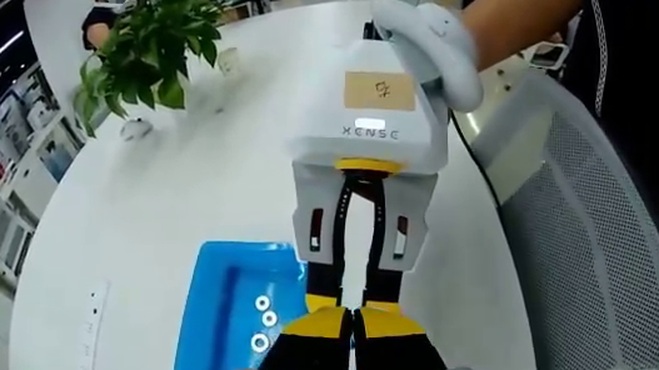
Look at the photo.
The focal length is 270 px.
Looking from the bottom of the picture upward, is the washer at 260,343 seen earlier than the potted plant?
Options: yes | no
yes
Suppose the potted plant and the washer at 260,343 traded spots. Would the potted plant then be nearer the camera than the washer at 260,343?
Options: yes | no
yes
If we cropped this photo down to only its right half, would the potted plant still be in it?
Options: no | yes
no
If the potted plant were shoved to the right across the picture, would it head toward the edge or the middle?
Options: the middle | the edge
the middle
